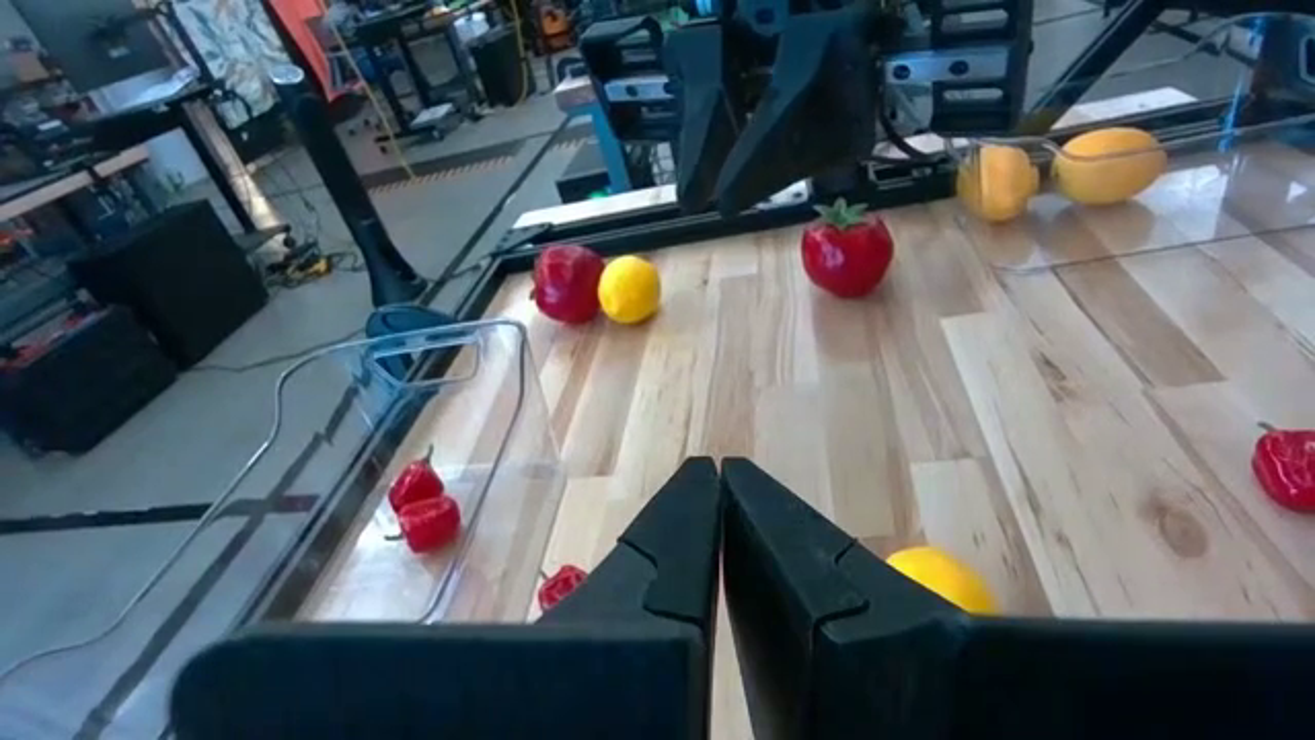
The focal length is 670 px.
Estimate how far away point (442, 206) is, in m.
3.778
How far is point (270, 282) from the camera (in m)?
3.605
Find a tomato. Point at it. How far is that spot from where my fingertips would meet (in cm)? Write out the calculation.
Where the fingertips would meet: pixel (723, 491), depth ≈ 11.0 cm
Tomato: pixel (847, 247), depth ≈ 49.3 cm
Forward = object depth - fingertip depth = 49.3 - 11.0 = 38.3 cm
Right of the fingertips ≈ 12.8 cm
Down from the fingertips ≈ -11.4 cm
Straight-line distance = √(forward² + right² + down²) = √(38.3² + 12.8² + (-11.4)²) = 42.0 cm
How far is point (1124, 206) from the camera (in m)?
0.527
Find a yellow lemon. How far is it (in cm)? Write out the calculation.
Position in the image: (997, 181)
Edge pixels: (973, 157), (1026, 209)
Size in the image = √((1026 - 973)² + (209 - 157)²) = 74 px
Real size ≈ 5.9 cm
Depth = focal length · real size / size in the image = 670 · 5.9 / 74 = 53.4 cm
